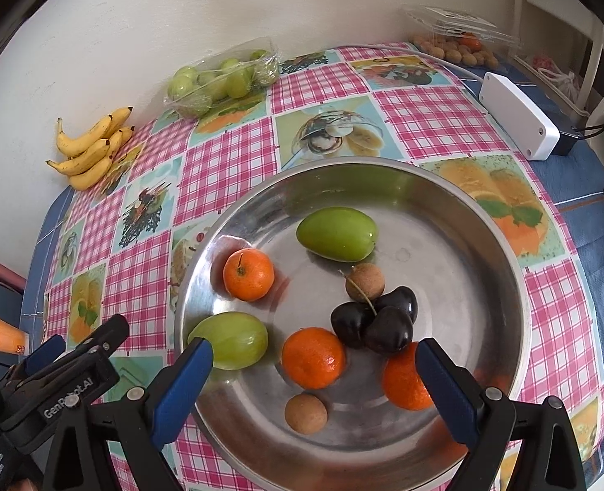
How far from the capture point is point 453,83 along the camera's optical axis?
0.243m

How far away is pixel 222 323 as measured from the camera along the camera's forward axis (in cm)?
14.8

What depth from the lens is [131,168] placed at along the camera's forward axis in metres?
0.342

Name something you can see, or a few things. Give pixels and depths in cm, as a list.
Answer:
- pink-checked oilcloth tabletop [434, 121]: 22.2 cm
- round stainless-steel bowl [468, 202]: 14.1 cm

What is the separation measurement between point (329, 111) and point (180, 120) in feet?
0.897

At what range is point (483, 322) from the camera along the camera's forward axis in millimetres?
130

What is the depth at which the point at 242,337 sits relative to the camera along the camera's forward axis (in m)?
0.144

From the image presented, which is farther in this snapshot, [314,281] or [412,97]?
[412,97]

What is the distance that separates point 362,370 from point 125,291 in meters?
0.256

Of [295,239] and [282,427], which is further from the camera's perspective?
[295,239]

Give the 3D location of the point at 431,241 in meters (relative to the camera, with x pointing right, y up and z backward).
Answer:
(0.093, 0.005, -0.167)

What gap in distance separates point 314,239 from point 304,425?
0.118 meters

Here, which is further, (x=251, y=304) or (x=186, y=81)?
(x=186, y=81)

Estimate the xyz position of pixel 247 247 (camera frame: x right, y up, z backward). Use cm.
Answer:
(-4.3, -0.1, -19.7)

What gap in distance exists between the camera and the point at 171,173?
11.56 inches

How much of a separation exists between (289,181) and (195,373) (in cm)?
14.6

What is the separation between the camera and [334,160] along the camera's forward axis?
18.3 centimetres

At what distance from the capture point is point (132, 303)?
0.732ft
